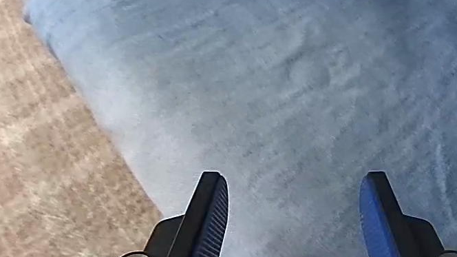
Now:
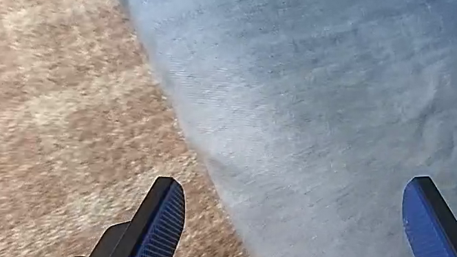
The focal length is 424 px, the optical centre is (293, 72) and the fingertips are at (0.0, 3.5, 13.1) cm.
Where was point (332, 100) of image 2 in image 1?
[190, 65]
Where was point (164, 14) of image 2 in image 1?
[69, 45]
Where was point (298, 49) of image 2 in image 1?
[162, 39]
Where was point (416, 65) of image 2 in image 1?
[280, 25]
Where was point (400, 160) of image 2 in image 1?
[261, 98]
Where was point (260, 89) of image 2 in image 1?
[129, 71]
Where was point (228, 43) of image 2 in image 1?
[107, 48]
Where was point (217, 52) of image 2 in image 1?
[101, 55]
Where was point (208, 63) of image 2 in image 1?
[96, 64]
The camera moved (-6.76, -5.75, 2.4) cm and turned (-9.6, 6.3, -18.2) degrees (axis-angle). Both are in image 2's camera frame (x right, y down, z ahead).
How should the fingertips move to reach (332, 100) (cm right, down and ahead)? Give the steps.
Same point in image 1: (190, 65)
Lens distortion: small
Without the rotation = (190, 65) rotated by (9.6, -6.3, 18.2) degrees = (156, -49)
Shift in x = 156 − 332 = -176 px
Pixels from centre = 156 − 293 = -137 px
Depth = (focal length × move right − pixels from centre × move ahead) ÷ shift = (424 × (-6.76) − (-137) × 2.4) ÷ (-176) = (-2866.24 − (-328.8)) ÷ (-176) = -2537.44 ÷ (-176) = 14.4 cm
Right of the camera = (x − centre x) × depth ÷ focal length = (332 − 293) × 14.4 ÷ 424 = 1.3 cm
Down from the camera = (y − centre y) × depth ÷ focal length = (100 − 72) × 14.4 ÷ 424 = 1.0 cm
From the fingertips = (right, down, depth) − fingertips = (1.3, 1.0, 14.4) − (0.0, 3.5, 13.1) = (1.3, -2.5, 1.3) cm
Between the fingers? no
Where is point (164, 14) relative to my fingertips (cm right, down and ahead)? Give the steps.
Same point in image 1: (69, 45)
Lens distortion: too large to triangulate
Depth ≈ 13.8 cm
Right of the camera ≈ -4.4 cm
Down from the camera ≈ -1.9 cm
From the fingertips = (right, down, depth) − fingertips = (-4.4, -1.9, 13.8) − (0.0, 3.5, 13.1) = (-4.4, -5.4, 0.7) cm
Between the fingers? no
